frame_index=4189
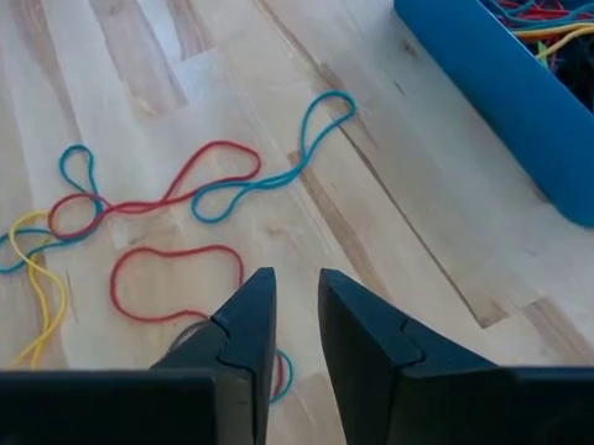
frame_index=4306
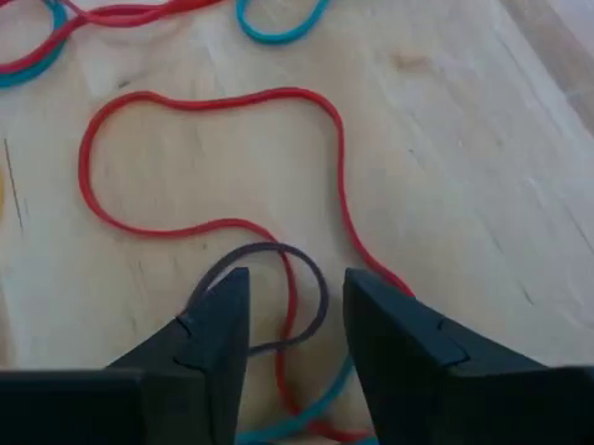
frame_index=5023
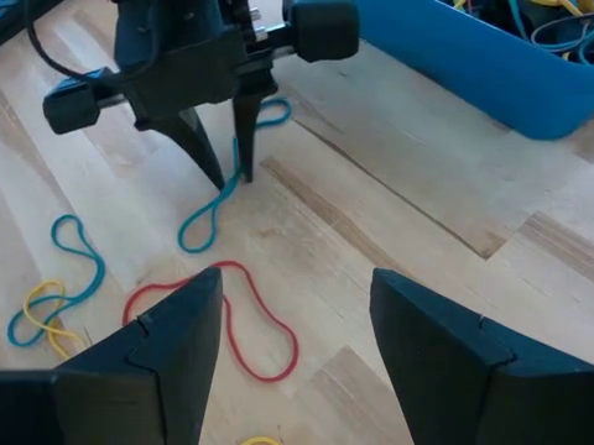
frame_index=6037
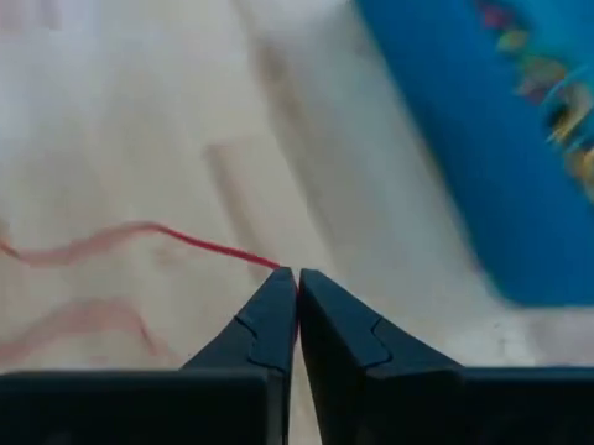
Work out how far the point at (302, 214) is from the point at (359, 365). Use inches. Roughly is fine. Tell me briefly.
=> Roughly 6 inches.
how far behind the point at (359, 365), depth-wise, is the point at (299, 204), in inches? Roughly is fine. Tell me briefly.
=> By about 5 inches.
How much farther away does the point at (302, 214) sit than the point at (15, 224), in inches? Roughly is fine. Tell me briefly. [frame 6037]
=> by 2 inches
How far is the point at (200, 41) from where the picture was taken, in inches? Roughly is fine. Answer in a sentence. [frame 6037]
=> It's 9 inches away.
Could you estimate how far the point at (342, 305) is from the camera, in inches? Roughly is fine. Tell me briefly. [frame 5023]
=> Roughly 9 inches from the viewpoint.
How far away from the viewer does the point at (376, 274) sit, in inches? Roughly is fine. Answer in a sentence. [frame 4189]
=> Its depth is about 10 inches.
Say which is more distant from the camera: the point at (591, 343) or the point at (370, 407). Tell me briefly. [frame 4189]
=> The point at (591, 343).
